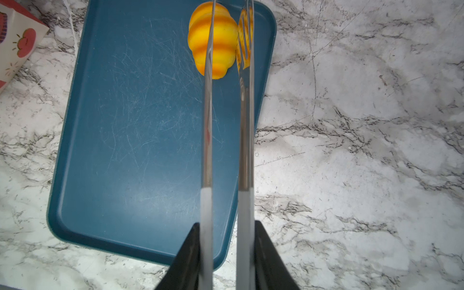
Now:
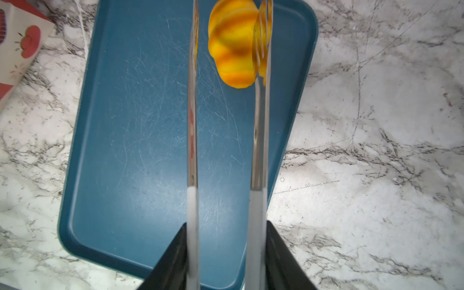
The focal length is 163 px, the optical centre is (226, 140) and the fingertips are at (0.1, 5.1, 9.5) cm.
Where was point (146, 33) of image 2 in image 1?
[131, 31]
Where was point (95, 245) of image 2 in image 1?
[84, 230]
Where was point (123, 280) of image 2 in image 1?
[112, 263]
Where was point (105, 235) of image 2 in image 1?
[94, 219]
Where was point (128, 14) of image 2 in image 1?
[115, 16]
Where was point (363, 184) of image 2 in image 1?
[325, 154]
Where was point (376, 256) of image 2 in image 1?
[341, 216]
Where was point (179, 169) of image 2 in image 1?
[165, 151]
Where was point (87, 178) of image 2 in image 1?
[76, 166]
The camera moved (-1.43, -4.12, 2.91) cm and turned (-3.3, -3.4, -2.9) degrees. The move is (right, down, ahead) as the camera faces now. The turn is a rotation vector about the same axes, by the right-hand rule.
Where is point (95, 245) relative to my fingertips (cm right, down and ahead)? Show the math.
Same point in image 1: (84, 230)
Lens distortion: small
Without the rotation = (84, 230) rotated by (3.3, 3.4, 2.9) degrees = (100, 208)
Parallax in y = 208 - 245 = -37 px
Pixels from centre = 208 - 140 = 68 px
Depth = (focal length × move down - pixels from centre × move ahead) / parallax = (163 × (-4.12) - 68 × 2.91) / (-37) = (-671.56 - 197.88) / (-37) = -869.44 / (-37) = 23.5 cm
Right of the camera ≈ -18.9 cm
Down from the camera ≈ 14.2 cm
Offset = (right, down, depth) - fingertips = (-18.9, 14.2, 23.5) - (0.1, 5.1, 9.5) = (-19.0, 9.1, 14.0) cm
Would closing now pinch that exact spot? no
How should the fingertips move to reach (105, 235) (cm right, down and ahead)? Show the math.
Same point in image 1: (94, 219)
Lens distortion: small
Without the rotation = (94, 219) rotated by (3.3, 3.4, 2.9) degrees = (109, 199)
Parallax in y = 199 - 235 = -36 px
Pixels from centre = 199 - 140 = 59 px
Depth = (focal length × move down - pixels from centre × move ahead) / parallax = (163 × (-4.12) - 59 × 2.91) / (-36) = (-671.56 - 171.69) / (-36) = -843.25 / (-36) = 23.4 cm
Right of the camera ≈ -17.5 cm
Down from the camera ≈ 12.8 cm
Offset = (right, down, depth) - fingertips = (-17.5, 12.8, 23.4) - (0.1, 5.1, 9.5) = (-17.6, 7.7, 13.9) cm
Would closing now pinch that exact spot? no
